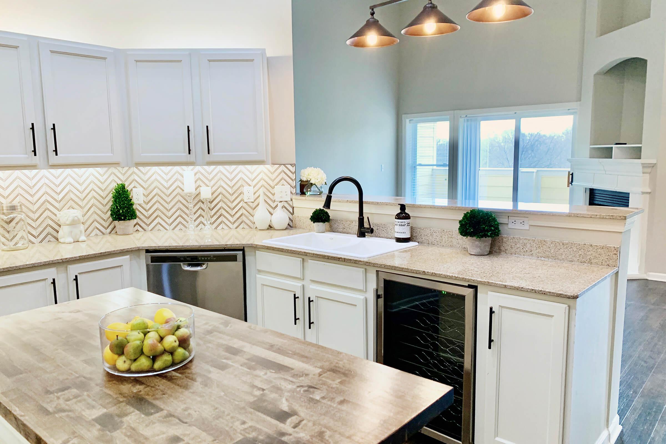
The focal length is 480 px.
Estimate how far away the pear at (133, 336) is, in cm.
125.6
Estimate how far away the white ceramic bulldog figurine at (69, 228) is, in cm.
338.3
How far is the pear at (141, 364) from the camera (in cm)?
125.4
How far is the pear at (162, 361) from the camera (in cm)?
127.1
